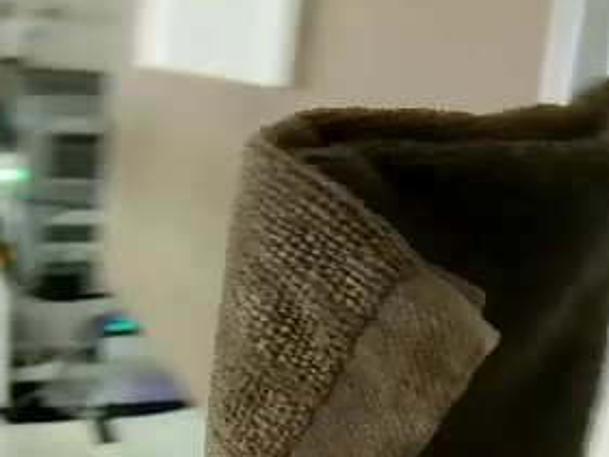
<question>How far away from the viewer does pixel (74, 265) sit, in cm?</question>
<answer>about 235.9 cm</answer>
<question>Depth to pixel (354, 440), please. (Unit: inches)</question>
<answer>about 3.9 in</answer>
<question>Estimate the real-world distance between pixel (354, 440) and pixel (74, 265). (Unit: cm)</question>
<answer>about 237.0 cm</answer>
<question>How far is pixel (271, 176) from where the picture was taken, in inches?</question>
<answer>about 4.2 in</answer>
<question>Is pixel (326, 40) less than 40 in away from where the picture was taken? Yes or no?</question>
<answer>yes</answer>
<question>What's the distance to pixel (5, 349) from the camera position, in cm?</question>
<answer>about 229.9 cm</answer>
